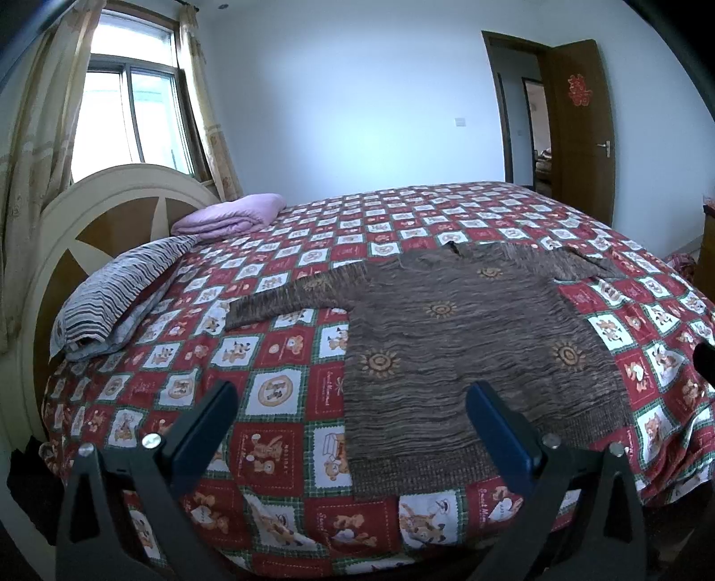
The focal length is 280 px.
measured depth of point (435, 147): 2.0 m.
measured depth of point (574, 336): 0.3 m.
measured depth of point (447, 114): 1.9 m.
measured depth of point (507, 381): 0.3 m.
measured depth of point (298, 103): 1.8 m.
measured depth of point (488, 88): 1.7 m.
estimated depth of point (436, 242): 0.7 m.
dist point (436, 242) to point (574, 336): 0.5 m.
